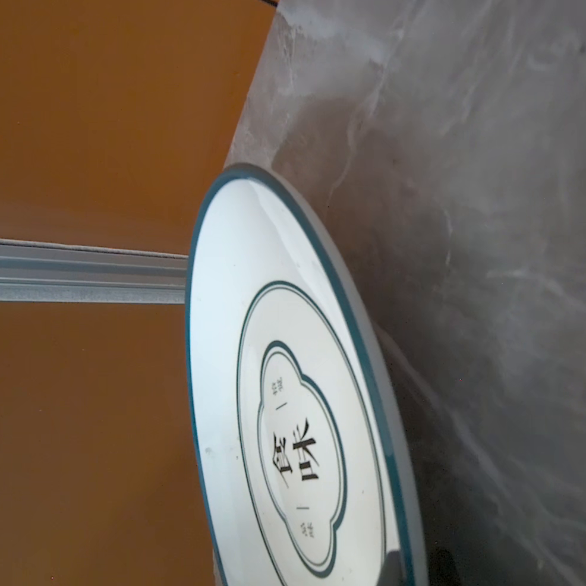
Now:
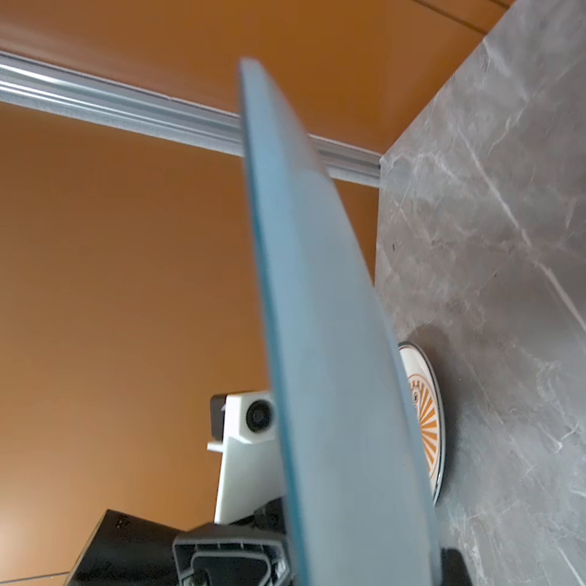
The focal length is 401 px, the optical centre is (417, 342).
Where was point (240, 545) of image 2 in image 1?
moved
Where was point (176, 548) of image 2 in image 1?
moved
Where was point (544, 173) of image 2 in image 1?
[489, 231]
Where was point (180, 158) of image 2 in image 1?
out of view
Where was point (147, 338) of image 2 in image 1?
out of view
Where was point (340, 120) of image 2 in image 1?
[93, 213]
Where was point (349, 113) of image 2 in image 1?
[102, 198]
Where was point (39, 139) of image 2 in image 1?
out of view
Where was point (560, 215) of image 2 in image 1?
out of view
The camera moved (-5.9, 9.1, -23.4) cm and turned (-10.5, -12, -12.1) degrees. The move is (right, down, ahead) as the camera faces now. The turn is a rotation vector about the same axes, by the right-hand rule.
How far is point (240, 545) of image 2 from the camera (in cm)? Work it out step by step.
Match in image 1: it moved, so can't triangulate
Estimated depth ≈ 19.5 cm
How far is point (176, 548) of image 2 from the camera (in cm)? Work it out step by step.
Match in image 1: it moved, so can't triangulate
Estimated depth ≈ 20.6 cm
